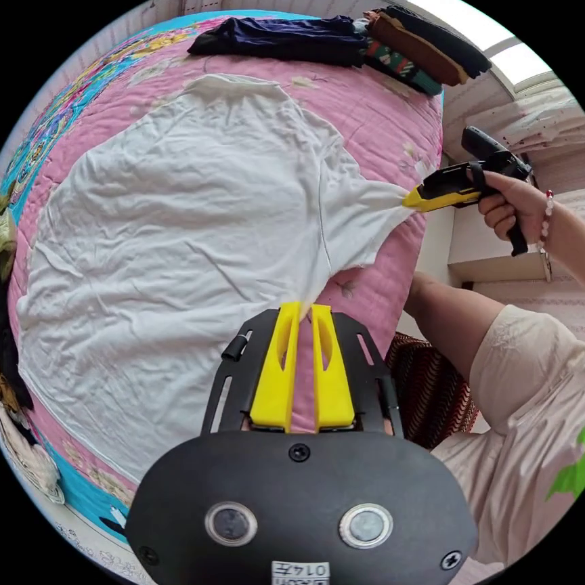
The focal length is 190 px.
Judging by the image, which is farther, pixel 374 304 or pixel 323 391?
pixel 374 304

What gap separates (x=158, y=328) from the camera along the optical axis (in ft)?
0.483

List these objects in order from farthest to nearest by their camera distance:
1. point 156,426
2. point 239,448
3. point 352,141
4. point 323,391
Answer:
point 352,141 → point 156,426 → point 323,391 → point 239,448

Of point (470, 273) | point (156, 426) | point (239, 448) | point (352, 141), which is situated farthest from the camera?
point (470, 273)

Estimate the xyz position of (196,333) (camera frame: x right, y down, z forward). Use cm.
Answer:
(-8.5, 3.5, 15.3)

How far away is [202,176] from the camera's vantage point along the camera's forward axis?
6.44 inches

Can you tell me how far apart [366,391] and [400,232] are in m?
0.208

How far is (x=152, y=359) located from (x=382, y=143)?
37.6 cm

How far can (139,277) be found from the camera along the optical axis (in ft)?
0.488

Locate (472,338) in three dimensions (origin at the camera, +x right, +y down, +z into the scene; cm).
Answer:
(28.2, 6.8, 21.0)

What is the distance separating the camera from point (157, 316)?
0.149 metres

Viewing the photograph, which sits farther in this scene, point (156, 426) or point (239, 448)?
point (156, 426)

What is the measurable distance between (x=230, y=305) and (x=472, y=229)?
1187 mm

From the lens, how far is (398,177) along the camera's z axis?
20.8cm

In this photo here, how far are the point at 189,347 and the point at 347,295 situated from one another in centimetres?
15.6

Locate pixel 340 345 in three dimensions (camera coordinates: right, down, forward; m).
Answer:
(0.023, 0.025, 0.087)

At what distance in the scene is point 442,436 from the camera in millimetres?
243

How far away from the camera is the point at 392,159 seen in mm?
206

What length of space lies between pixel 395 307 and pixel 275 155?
217 mm

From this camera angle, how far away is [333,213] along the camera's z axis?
0.592 ft

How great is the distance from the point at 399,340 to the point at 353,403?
1.549 ft

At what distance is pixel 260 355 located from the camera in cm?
8.3

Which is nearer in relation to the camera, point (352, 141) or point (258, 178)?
point (258, 178)
